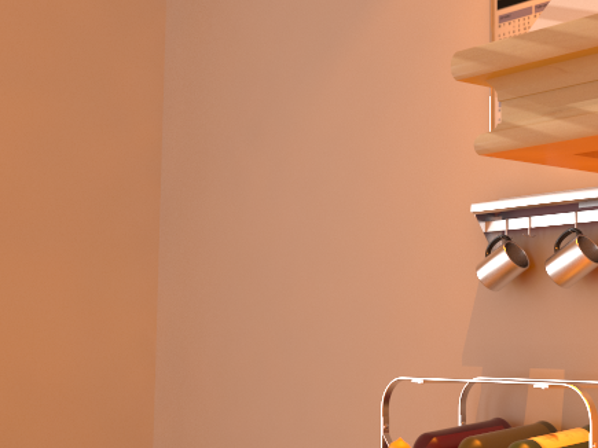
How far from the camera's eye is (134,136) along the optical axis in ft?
11.5

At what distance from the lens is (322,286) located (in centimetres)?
288

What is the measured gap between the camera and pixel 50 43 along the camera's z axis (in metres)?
3.38

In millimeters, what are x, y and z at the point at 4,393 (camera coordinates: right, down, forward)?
(-776, 448, 3232)

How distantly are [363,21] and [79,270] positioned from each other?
1.11m

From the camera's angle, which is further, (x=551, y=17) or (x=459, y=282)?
(x=459, y=282)

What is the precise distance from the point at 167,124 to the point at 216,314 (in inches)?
24.8

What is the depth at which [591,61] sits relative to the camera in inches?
54.5

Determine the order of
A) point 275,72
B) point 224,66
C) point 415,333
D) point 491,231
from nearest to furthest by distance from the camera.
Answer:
point 491,231
point 415,333
point 275,72
point 224,66

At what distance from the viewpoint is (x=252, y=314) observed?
10.2 ft

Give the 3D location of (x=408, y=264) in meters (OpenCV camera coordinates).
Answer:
(0.24, 0.09, 2.64)

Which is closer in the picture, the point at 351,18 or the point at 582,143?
the point at 582,143

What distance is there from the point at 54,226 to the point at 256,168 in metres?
0.61

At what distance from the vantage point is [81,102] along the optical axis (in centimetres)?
343

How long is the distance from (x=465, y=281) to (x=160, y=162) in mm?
1336

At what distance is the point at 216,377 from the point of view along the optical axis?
3.23 metres

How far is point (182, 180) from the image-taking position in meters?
3.46

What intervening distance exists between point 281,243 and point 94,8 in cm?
96

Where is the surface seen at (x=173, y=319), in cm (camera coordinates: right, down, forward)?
(-35, 27, 344)

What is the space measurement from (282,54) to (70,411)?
1.13 metres

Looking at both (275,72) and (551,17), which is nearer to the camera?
(551,17)

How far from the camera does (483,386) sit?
2.43 metres

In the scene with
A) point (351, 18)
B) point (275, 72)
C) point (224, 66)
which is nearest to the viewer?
point (351, 18)
